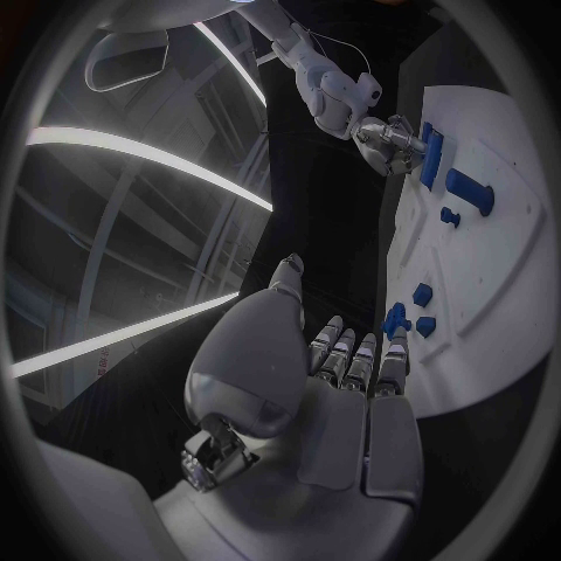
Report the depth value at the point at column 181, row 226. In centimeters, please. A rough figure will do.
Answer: about 218 cm
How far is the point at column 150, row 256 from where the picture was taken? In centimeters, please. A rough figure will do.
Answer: about 187 cm
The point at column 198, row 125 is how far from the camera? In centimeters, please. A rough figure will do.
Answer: about 198 cm
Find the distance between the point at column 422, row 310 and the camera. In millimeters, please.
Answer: about 154 mm
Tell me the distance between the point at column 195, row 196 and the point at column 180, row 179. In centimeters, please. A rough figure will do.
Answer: about 35 cm
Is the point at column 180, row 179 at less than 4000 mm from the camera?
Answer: yes
